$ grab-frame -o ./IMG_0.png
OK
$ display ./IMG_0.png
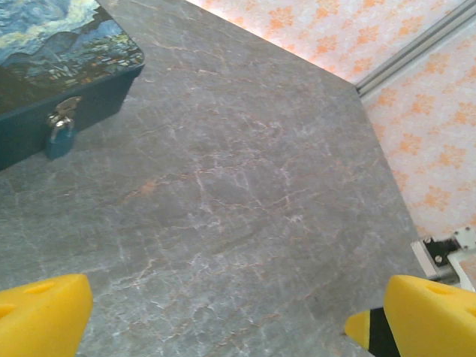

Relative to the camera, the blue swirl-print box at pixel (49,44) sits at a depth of 0.210 m.
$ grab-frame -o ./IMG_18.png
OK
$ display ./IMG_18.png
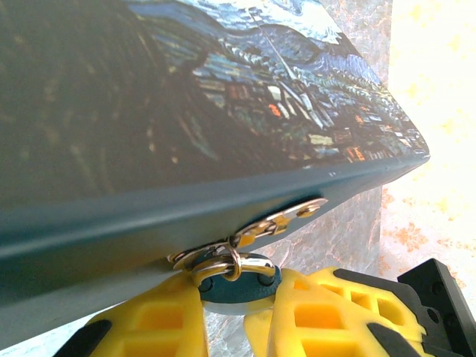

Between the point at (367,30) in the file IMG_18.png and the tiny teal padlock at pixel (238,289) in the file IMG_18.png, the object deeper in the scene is the point at (367,30) in the file IMG_18.png.
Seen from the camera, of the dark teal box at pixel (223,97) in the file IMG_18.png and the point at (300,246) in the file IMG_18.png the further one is the point at (300,246) in the file IMG_18.png.
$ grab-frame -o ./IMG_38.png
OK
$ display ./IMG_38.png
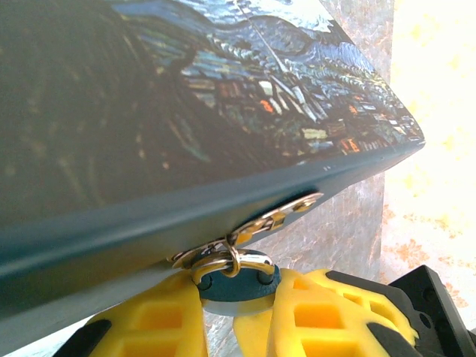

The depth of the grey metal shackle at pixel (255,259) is 0.081 m.
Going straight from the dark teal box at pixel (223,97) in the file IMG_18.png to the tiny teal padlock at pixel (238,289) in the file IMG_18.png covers 0.053 m.
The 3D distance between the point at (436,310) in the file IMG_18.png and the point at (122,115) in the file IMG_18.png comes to 0.156 m.
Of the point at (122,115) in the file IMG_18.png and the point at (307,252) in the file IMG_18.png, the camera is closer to the point at (122,115) in the file IMG_18.png.
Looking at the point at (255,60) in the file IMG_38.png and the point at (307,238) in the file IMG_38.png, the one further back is the point at (307,238) in the file IMG_38.png.
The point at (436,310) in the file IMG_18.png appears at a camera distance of 0.134 m.
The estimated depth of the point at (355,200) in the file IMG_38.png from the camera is 0.429 m.
